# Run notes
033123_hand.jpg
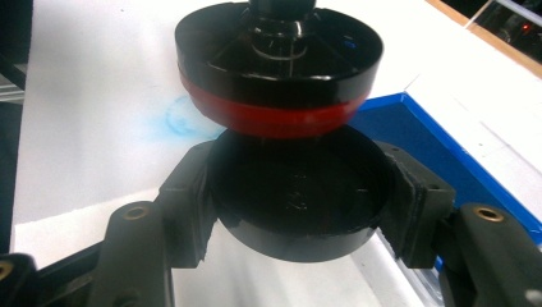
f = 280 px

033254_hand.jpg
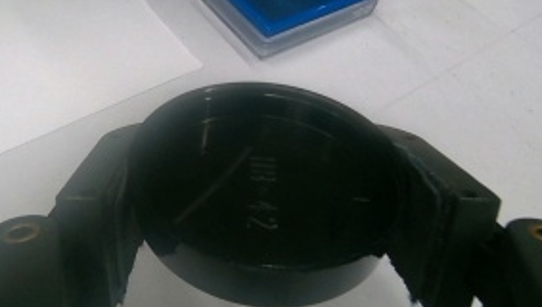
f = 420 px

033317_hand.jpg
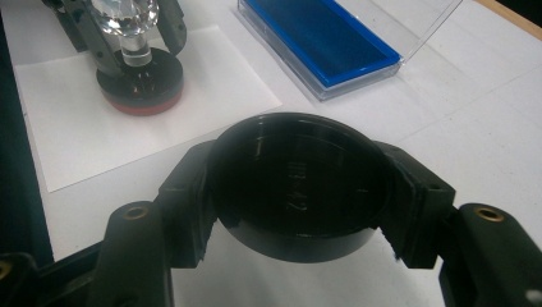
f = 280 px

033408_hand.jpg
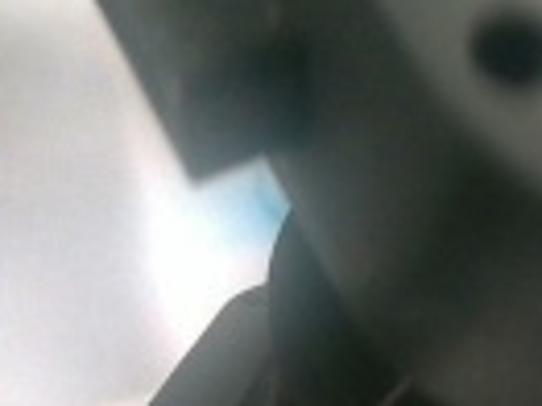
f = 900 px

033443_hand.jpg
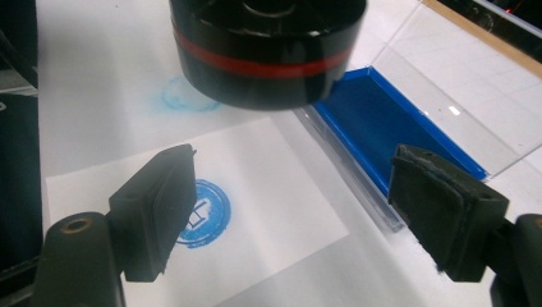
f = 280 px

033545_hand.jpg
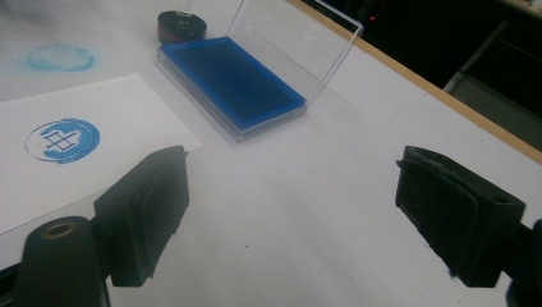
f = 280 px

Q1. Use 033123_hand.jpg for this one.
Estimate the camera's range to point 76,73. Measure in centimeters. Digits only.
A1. 20.2

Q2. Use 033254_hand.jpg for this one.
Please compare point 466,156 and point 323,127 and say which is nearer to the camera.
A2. point 323,127

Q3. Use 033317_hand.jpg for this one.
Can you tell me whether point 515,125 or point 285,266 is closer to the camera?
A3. point 285,266

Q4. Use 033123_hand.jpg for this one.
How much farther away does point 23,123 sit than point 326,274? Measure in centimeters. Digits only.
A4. 2.6

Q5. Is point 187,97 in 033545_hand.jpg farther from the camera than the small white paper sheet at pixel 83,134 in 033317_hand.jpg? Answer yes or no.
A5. yes

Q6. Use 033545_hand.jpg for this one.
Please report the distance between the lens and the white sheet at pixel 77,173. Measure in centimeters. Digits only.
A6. 17.7

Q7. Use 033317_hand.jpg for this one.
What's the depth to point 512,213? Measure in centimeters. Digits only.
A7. 18.0

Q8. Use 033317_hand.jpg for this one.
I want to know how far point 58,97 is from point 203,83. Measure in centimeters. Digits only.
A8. 9.4

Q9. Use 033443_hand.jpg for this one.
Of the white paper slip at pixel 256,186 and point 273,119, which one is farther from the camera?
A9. point 273,119

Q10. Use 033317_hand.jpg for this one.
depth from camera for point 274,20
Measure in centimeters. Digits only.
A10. 23.8

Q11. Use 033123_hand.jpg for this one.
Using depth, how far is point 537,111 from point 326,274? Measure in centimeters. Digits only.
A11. 29.2

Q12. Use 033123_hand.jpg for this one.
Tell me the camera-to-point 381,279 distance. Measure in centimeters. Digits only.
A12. 14.5

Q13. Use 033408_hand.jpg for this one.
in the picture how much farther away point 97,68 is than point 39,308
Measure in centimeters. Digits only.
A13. 6.1

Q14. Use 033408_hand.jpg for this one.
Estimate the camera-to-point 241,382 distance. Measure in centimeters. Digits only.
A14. 7.8

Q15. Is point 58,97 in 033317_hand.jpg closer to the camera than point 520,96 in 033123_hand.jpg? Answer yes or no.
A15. yes

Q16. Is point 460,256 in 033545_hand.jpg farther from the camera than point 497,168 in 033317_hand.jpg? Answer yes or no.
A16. no

